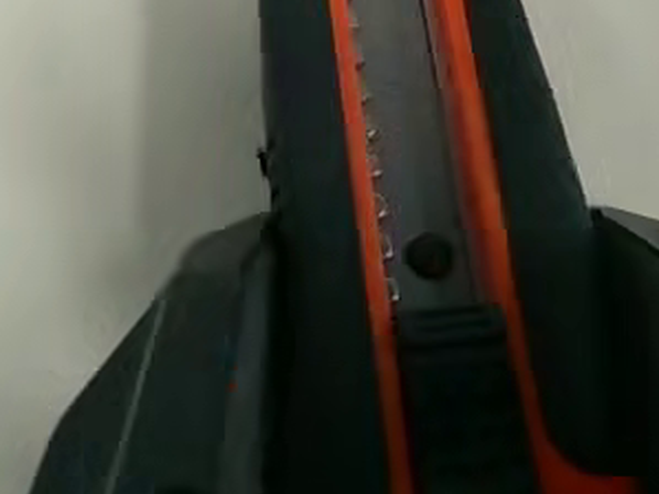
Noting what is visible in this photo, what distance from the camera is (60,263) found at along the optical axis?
0.345ft

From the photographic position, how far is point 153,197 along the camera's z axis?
0.107 meters

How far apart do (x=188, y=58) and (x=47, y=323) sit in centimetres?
3.8

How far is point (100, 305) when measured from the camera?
0.104 meters

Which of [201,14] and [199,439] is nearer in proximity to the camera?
[199,439]

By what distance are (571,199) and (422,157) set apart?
0.018 metres

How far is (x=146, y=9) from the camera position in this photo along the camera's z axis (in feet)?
0.377

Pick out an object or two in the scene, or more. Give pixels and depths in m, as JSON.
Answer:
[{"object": "knife", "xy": [389, 170], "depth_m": 0.099}]

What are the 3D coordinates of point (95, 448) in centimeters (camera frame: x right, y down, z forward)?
(-1.7, 1.5, 6.6)

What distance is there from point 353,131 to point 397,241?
1.3cm

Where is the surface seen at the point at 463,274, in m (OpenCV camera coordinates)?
(0.014, 0.003, 0.093)

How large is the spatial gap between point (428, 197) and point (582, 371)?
0.026 m

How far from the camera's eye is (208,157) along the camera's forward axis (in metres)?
0.108

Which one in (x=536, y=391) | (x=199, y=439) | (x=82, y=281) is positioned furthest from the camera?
(x=82, y=281)

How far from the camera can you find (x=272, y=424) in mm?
81

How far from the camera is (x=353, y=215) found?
0.089m

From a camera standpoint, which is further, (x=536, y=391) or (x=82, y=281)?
(x=82, y=281)

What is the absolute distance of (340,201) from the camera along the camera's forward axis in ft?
0.295
